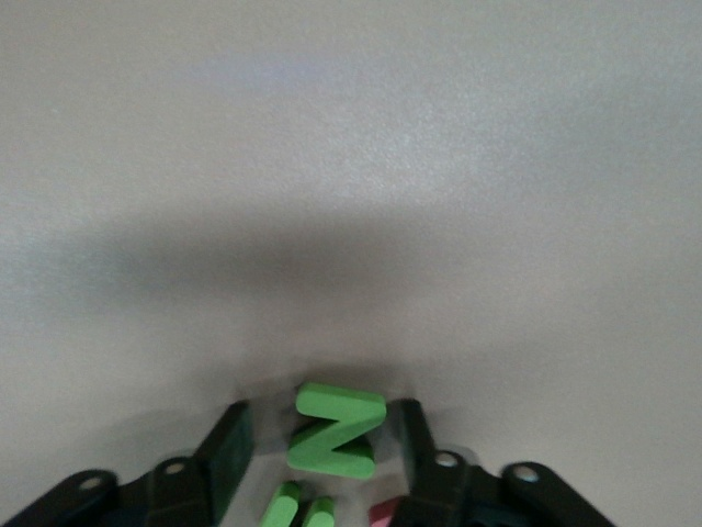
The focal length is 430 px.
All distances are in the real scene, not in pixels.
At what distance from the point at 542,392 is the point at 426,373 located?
44 millimetres

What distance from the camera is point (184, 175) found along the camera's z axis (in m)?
0.138

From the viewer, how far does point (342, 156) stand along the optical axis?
14.0cm

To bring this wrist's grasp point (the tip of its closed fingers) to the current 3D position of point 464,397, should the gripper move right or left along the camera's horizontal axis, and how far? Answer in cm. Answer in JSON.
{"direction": "right", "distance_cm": 5.1}

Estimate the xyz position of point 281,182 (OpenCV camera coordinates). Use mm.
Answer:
(-24, -27, 140)

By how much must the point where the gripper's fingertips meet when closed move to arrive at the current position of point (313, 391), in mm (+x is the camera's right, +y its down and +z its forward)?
(-3, -17, -18)

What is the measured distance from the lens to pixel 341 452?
0.489 ft

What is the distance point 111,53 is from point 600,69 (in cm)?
15.8

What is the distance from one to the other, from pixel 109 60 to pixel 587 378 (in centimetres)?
19.6

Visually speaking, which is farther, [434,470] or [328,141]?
[328,141]

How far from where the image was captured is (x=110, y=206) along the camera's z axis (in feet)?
0.455

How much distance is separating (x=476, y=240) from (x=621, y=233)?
0.052 meters

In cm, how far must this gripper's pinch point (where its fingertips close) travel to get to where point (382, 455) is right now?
2.5

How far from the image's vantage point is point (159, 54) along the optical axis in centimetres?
13.3

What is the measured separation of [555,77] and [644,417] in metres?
0.128

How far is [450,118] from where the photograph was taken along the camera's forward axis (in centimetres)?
13.9

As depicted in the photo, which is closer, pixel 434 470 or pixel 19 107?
pixel 434 470

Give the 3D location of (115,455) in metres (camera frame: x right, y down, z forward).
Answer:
(-0.085, 0.068, 0.151)

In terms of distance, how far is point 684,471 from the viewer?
162 mm

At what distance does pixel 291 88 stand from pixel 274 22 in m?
0.021

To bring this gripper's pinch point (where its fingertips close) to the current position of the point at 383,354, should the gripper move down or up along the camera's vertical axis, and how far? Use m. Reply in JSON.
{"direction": "up", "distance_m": 0.028}

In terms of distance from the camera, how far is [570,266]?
0.487 ft

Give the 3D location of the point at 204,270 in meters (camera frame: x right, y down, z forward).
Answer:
(-0.050, 0.002, 0.143)

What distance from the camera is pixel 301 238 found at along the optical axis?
0.469 feet
